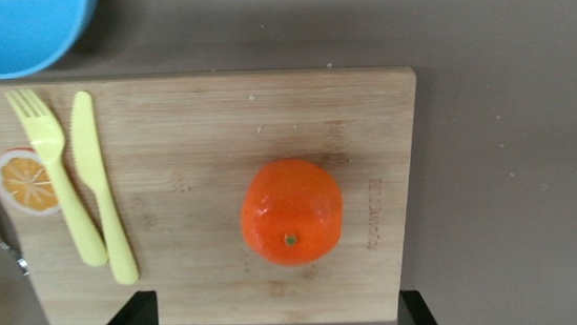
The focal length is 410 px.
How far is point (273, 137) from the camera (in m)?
0.302
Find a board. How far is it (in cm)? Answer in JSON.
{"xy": [198, 162], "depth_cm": 31.0}
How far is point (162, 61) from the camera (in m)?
0.291
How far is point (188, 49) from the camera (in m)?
0.288
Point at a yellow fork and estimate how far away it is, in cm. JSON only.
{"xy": [55, 174], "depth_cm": 30.6}
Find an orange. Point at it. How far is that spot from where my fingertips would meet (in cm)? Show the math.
Where the fingertips would meet: at (279, 299), depth ~ 16.4 cm
Orange: at (290, 212), depth ~ 26.2 cm
Forward = object depth - fingertip depth = 26.2 - 16.4 = 9.8 cm
Right of the fingertips ~ 0.1 cm
Down from the fingertips ~ -1.9 cm
Total distance = sqrt(forward**2 + right**2 + down**2) = sqrt(9.8**2 + 0.1**2 + (-1.9)**2) = 10.0 cm
